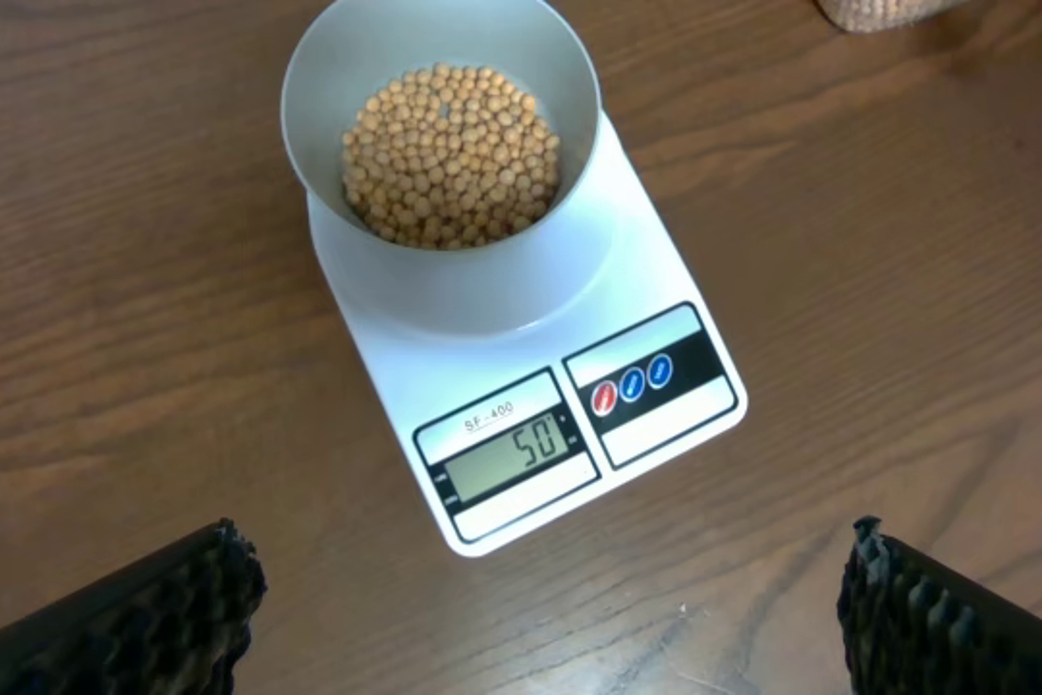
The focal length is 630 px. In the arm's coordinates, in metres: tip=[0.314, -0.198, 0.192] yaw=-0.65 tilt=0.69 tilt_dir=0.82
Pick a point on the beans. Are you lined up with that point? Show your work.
Beans: pixel (448, 157)
Going straight down, the gripper lands at: (514, 521)
Gap right in the picture ≈ -0.033 m
Gap up in the picture ≈ 0.152 m
Picture right, in the arm's axes = (cos(yaw), sin(yaw)) = (cos(-0.65), sin(-0.65)) = (0.796, -0.605)
Picture up, in the arm's axes = (-sin(yaw), cos(yaw)) = (0.605, 0.796)
Move = gap right · picture right + gap up · picture up = -0.033 · (0.796, -0.605) + 0.152 · (0.605, 0.796) = (0.066, 0.141) m
Goal = tip + move = (0.314, -0.198) + (0.066, 0.141) = (0.380, -0.057) m
Length of the move = √(0.066² + 0.141²) = 0.156 m
Lined up (within 0.02 m)? 0.156 ≥ 0.02, so no
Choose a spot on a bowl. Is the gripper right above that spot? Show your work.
Bowl: pixel (510, 290)
Going straight down, the gripper lands at: (514, 521)
Gap right in the picture ≈ -0.005 m
Gap up in the picture ≈ 0.096 m
Picture right, in the arm's axes = (cos(yaw), sin(yaw)) = (cos(-0.65), sin(-0.65)) = (0.796, -0.605)
Picture up, in the arm's axes = (-sin(yaw), cos(yaw)) = (0.605, 0.796)
Move = gap right · picture right + gap up · picture up = -0.005 · (0.796, -0.605) + 0.096 · (0.605, 0.796) = (0.054, 0.079) m
Goal = tip + move = (0.314, -0.198) + (0.054, 0.079) = (0.368, -0.119) m
Length of the move = √(0.054² + 0.079²) = 0.096 m
Lined up (within 0.02 m)? 0.096 ≥ 0.02, so no
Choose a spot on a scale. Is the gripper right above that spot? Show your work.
Scale: pixel (676, 417)
Going straight down, the gripper lands at: (514, 521)
Gap right in the picture ≈ 0.073 m
Gap up in the picture ≈ 0.046 m
Picture right, in the arm's axes = (cos(yaw), sin(yaw)) = (cos(-0.65), sin(-0.65)) = (0.796, -0.605)
Picture up, in the arm's axes = (-sin(yaw), cos(yaw)) = (0.605, 0.796)
Move = gap right · picture right + gap up · picture up = 0.073 · (0.796, -0.605) + 0.046 · (0.605, 0.796) = (0.086, -0.008) m
Goal = tip + move = (0.314, -0.198) + (0.086, -0.008) = (0.400, -0.206) m
Length of the move = √(0.086² + (-0.008)²) = 0.086 m
Lined up (within 0.02 m)? 0.086 ≥ 0.02, so no
